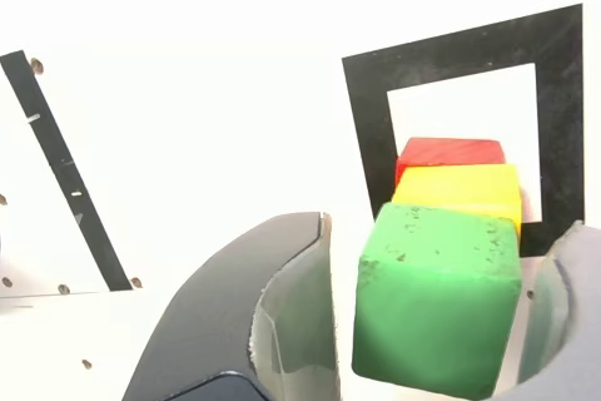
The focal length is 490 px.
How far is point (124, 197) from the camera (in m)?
0.29
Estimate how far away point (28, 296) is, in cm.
35.5
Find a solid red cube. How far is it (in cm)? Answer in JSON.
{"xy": [423, 151], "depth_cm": 20.4}
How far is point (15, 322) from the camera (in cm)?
37.4
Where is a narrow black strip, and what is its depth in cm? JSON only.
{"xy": [14, 63], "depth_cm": 26.6}
